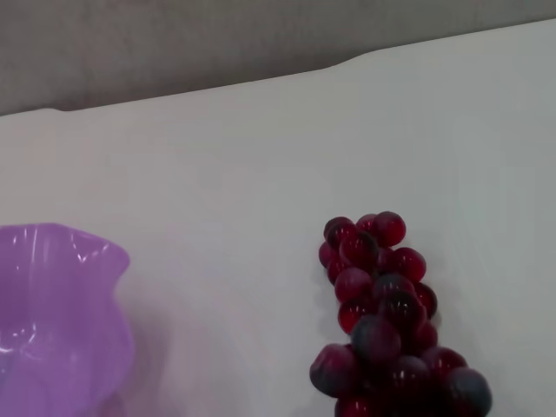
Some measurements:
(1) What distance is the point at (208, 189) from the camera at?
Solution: 40.7 centimeters or so.
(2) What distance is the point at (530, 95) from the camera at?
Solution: 40.1 centimeters or so.
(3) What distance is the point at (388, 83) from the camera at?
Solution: 47.4 centimeters or so.
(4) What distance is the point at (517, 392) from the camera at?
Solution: 22.0 centimeters or so.
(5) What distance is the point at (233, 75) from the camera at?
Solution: 59.7 centimeters or so.
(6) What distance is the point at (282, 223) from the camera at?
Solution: 35.1 centimeters or so.
